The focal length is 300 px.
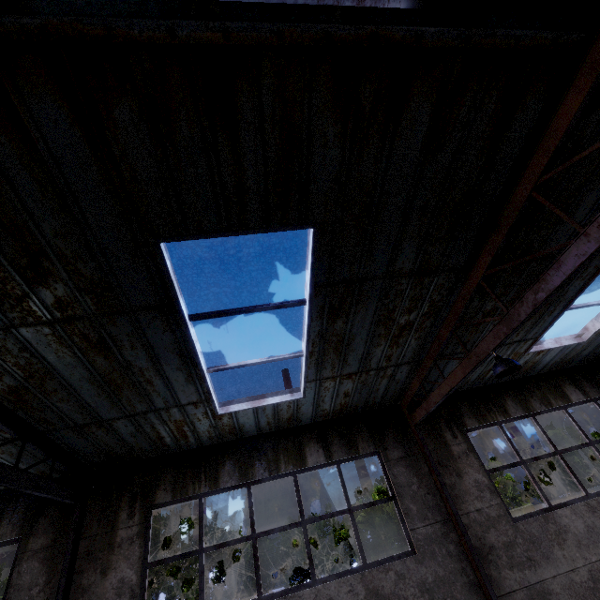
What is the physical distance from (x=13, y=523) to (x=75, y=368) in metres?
4.81

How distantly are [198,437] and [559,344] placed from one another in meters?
9.74

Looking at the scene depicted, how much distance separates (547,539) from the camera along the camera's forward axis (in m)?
6.65

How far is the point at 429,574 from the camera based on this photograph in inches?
243

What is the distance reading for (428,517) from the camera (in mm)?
6809

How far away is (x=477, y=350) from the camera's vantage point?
17.4ft

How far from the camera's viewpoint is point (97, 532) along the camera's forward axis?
6348mm

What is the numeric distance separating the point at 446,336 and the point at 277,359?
344 cm

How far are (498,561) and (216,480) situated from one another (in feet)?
20.9

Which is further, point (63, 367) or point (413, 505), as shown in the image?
point (413, 505)

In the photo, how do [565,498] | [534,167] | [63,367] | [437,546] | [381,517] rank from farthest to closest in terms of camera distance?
[565,498], [381,517], [437,546], [63,367], [534,167]

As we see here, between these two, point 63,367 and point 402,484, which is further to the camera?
point 402,484

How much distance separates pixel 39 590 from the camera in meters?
5.75

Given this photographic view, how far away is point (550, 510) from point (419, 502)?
3.13m

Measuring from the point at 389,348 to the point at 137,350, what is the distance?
186 inches

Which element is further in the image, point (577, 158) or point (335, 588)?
point (335, 588)

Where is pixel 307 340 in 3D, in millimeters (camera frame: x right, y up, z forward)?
(127, -739, 5438)

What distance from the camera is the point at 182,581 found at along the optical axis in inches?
814

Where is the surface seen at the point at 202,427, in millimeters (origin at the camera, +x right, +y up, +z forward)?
(-2225, -2934, 6879)

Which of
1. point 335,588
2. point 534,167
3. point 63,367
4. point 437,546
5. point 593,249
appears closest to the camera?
point 593,249

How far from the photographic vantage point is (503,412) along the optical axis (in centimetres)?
846

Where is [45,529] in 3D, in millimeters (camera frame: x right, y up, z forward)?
(-5376, -4841, 6336)

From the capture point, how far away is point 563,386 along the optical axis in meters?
9.08
